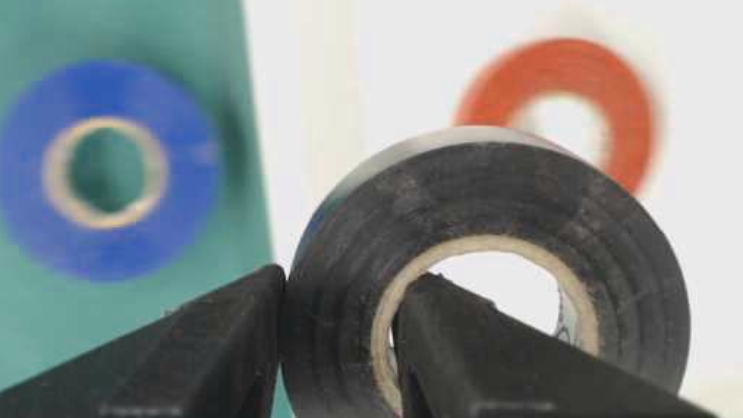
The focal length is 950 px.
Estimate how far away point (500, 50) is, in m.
0.335
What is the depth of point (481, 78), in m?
0.318
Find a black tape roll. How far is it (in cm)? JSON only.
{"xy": [462, 189], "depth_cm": 13.9}
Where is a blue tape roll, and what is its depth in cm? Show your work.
Pixel: (88, 97)
Opposite edges: (26, 249), (183, 91)
Apparent span = sqrt((183 - 26)^2 + (249 - 91)^2) = 223 px
Real span: about 7.3 cm
Distance = focal length * real span / apparent span = 950 * 7.3 / 223 = 31.1 cm
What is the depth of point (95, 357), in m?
0.106
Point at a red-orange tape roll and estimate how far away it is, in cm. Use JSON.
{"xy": [579, 68], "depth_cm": 32.1}
